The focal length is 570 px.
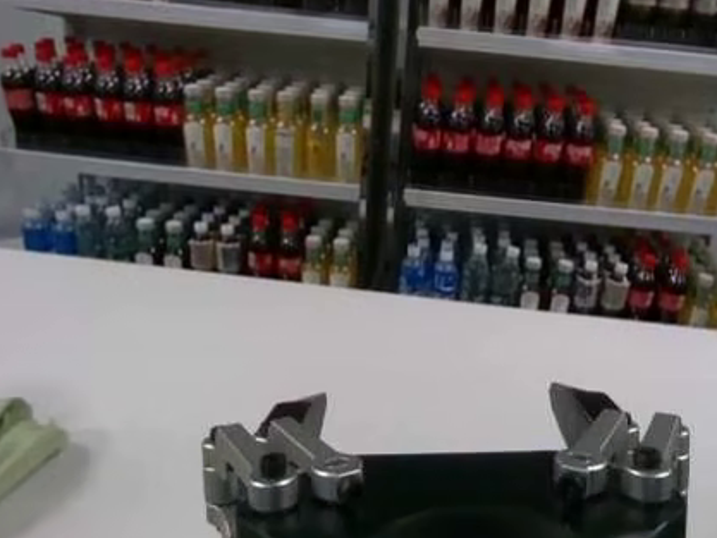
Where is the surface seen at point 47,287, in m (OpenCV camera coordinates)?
(-0.336, 0.021, 0.662)

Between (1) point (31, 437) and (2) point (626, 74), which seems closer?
(1) point (31, 437)

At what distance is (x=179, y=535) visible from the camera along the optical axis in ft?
1.198

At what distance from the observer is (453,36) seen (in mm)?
1222

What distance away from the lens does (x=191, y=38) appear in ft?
5.328

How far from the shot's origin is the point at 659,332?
612mm

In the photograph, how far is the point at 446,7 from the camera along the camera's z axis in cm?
125.1

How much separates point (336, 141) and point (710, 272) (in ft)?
3.254

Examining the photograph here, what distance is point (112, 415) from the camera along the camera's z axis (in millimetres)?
468

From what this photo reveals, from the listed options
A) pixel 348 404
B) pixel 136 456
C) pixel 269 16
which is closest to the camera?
pixel 136 456

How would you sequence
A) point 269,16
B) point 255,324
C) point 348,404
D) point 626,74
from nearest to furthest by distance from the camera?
point 348,404 → point 255,324 → point 269,16 → point 626,74

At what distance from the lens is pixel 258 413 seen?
0.474m

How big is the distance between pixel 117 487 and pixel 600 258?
1.301 m

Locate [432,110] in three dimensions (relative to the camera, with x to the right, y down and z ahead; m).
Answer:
(0.173, -0.364, 1.309)

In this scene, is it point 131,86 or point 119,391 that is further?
point 131,86

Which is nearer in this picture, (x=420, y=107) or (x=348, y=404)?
(x=348, y=404)

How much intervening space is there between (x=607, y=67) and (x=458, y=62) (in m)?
0.407

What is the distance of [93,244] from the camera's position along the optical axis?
154.6 cm

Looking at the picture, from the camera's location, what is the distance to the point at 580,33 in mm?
1226

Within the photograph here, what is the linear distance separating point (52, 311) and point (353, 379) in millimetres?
321

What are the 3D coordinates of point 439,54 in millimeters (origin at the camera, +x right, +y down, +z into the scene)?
(219, -575, 1519)

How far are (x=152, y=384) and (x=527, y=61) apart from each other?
1.340 metres

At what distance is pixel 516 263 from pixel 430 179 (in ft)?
0.978
